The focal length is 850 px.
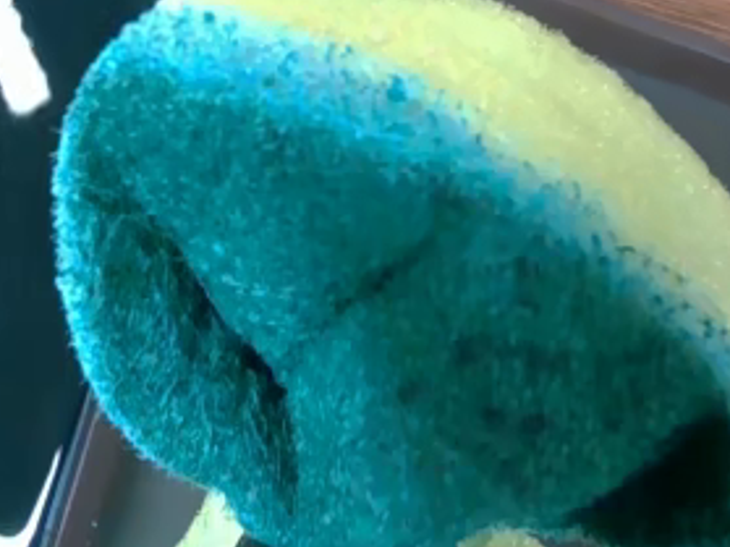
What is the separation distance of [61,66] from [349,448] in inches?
9.01

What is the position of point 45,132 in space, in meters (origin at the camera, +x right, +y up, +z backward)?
(-0.101, 0.045, -0.265)

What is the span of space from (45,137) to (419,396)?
0.231 metres

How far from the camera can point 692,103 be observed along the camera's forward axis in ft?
0.907

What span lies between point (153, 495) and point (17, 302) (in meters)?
0.078

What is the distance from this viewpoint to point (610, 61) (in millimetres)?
271

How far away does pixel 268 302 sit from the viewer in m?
0.066

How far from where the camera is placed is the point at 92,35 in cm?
26.0

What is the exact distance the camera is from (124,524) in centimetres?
28.8

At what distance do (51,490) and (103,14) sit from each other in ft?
0.515

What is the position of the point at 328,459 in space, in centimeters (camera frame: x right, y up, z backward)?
(-0.3, -1.5, -6.9)

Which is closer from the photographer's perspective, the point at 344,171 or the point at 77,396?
the point at 344,171

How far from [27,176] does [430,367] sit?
0.234 m

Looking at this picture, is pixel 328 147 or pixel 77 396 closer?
pixel 328 147

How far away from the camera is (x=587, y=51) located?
0.884 ft

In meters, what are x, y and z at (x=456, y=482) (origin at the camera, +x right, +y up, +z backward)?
(0.007, -0.017, -0.069)

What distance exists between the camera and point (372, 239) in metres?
0.060

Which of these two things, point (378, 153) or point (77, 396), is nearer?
point (378, 153)

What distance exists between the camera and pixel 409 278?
0.062 meters

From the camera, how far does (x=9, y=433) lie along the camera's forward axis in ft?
0.921
